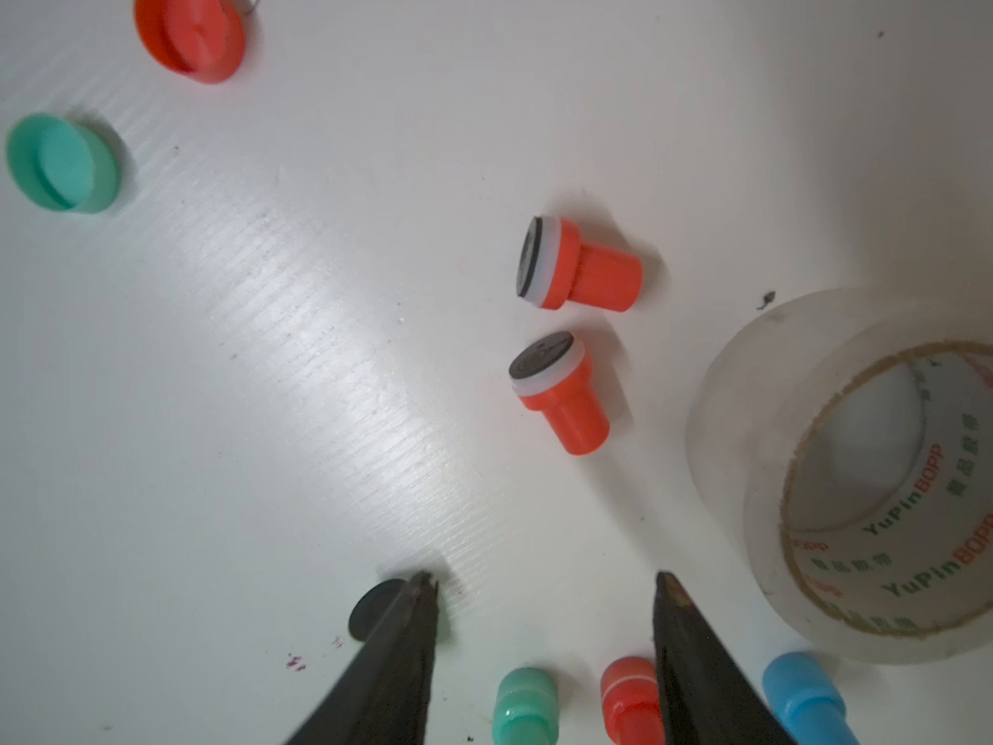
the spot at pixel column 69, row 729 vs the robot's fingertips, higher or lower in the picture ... Lower
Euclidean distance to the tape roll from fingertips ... 151 mm
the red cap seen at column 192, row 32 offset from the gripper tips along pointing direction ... 85 mm
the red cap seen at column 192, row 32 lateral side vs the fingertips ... Left
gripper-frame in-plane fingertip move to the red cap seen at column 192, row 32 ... Left: 104 mm; up: 114 mm
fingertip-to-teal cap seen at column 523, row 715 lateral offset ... Left: 9 mm
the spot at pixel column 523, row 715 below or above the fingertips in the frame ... Below
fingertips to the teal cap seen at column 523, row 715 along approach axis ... 24 mm
